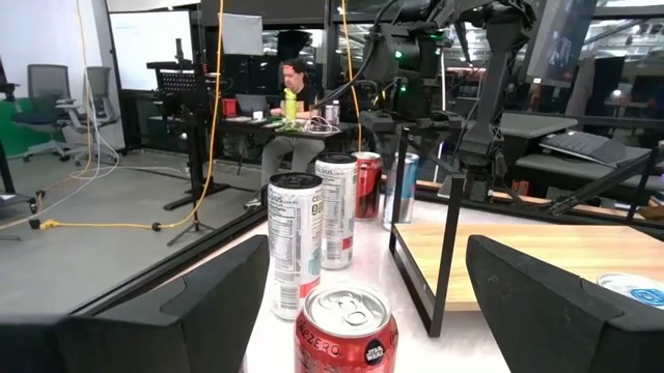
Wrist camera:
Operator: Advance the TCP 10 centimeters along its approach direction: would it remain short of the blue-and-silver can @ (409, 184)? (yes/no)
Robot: yes
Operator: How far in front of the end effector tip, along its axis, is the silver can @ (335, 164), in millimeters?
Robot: 320 millimeters
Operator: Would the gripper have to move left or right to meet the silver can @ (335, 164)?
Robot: left
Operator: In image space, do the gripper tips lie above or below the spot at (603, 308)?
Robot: above
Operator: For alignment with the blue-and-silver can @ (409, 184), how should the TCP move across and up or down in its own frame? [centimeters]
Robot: right: 9.7 centimeters; down: 10.7 centimeters
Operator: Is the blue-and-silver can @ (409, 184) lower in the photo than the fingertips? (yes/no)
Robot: no
